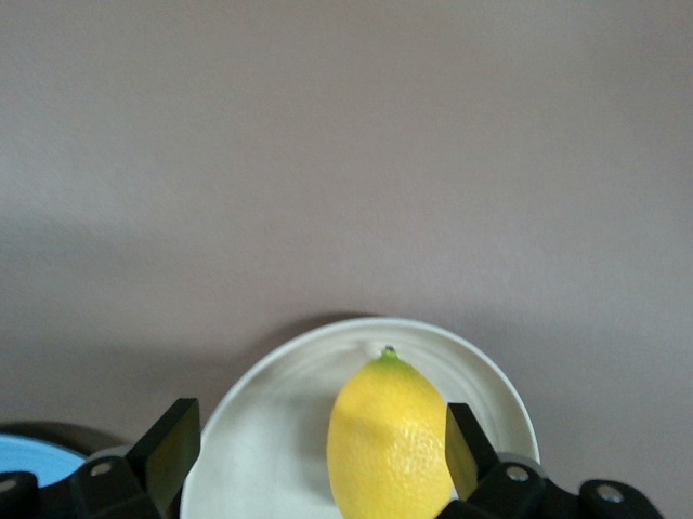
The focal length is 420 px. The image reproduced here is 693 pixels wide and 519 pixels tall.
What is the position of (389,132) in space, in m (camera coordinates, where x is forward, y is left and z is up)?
(0.246, -0.023, 0.077)

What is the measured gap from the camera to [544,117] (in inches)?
10.46

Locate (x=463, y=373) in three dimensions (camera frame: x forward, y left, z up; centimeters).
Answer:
(23.2, -6.3, -6.1)

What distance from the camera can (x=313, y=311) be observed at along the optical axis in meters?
0.238

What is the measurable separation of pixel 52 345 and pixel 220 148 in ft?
0.437

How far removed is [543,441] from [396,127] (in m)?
0.217

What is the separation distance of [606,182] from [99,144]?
305mm

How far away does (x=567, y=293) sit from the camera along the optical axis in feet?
0.881

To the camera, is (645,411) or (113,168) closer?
(113,168)

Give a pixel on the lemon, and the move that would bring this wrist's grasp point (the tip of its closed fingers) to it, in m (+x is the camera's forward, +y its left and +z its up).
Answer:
(391, 441), offset (0.015, -0.028, -0.014)

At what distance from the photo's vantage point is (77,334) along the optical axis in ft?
0.702

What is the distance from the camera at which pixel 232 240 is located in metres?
0.229

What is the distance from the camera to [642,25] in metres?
0.281

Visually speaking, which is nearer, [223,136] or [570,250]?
[223,136]

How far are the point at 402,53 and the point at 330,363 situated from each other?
0.185 meters

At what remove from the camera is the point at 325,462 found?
9.09 inches

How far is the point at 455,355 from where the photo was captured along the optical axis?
0.748 ft
